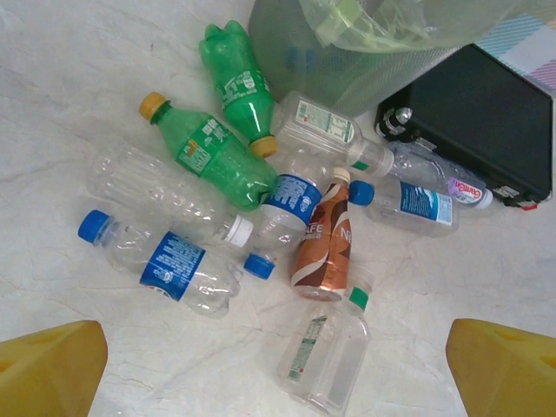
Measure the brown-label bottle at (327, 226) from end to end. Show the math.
True size ≈ 16.4 cm
Edges: (316, 299), (337, 168)
Size in the image = √((337 − 316)² + (299 − 168)²) = 133 px
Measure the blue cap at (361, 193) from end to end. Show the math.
True size ≈ 3.0 cm
Edges: (361, 181), (361, 205)
Size in the image = 205 − 181 = 24 px
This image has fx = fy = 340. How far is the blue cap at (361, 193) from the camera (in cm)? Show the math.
Depth = focal length × true size ÷ size in the image = 340 × 3.0 ÷ 24 = 42.5 cm
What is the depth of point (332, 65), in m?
0.35
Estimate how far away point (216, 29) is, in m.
0.39
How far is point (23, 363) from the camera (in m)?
0.07
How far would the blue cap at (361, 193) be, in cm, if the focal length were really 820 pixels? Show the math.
Depth = focal length × true size ÷ size in the image = 820 × 3.0 ÷ 24 = 102.5 cm
